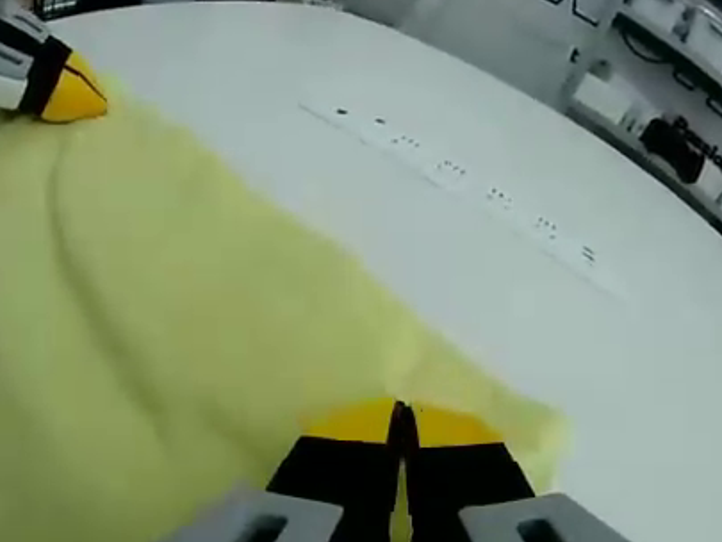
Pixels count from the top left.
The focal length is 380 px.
[request] Is the camera more than 300 centimetres away from the spot at column 526, row 47?
[reply] No.
[request] Which is nearest the camera out of the spot at column 262, row 421 and the spot at column 318, row 70?
[reply] The spot at column 262, row 421.
[request] depth from camera for the spot at column 387, row 268
In cm, please. No need to be exact. Spell it out.
[reply] Seventeen centimetres.
